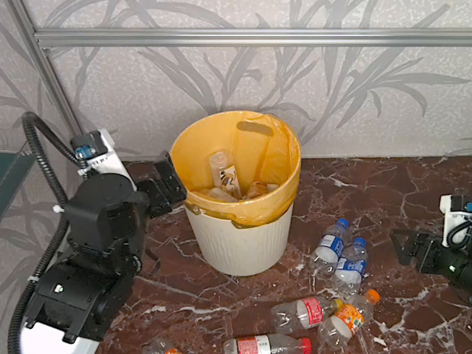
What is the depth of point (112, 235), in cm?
45.8
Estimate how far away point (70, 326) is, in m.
0.421
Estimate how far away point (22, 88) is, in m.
0.951
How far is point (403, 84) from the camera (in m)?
1.089
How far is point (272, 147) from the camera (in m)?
0.941
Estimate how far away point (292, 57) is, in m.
1.028
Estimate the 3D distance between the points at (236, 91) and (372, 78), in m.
0.354
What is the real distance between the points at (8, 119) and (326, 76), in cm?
73.7
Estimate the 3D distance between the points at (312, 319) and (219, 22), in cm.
68.7
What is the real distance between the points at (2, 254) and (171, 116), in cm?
52.6
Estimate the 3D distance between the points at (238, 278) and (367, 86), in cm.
59.0
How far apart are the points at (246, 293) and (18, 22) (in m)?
0.772
